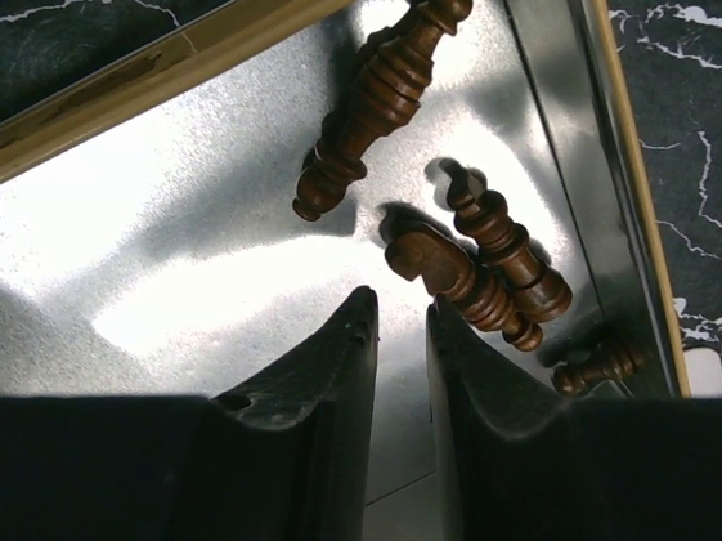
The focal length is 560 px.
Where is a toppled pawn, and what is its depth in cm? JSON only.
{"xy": [539, 289], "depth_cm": 16.9}
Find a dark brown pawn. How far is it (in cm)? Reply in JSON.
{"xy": [395, 74], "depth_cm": 13.0}
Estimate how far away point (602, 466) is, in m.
0.031
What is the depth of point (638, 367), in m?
0.192
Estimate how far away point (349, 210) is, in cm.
16.3
